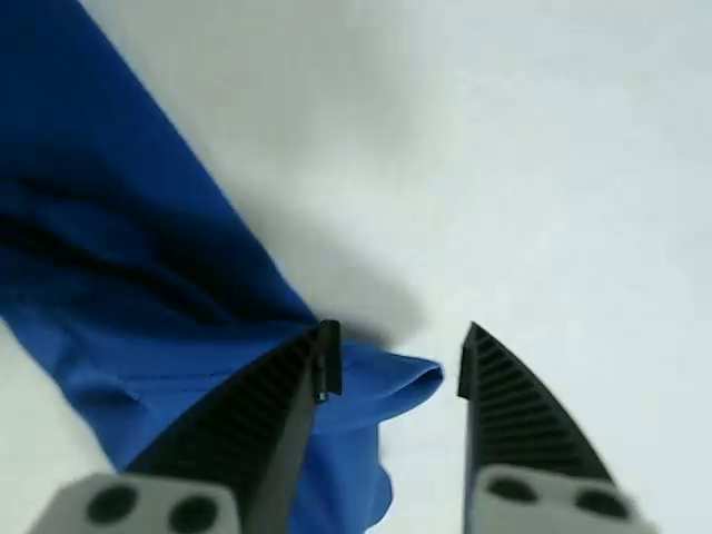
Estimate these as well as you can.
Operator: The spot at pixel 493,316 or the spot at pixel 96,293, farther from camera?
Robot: spot at pixel 493,316
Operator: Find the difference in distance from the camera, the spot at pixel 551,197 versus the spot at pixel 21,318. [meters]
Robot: 0.042
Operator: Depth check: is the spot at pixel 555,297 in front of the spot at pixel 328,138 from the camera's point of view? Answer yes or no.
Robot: no
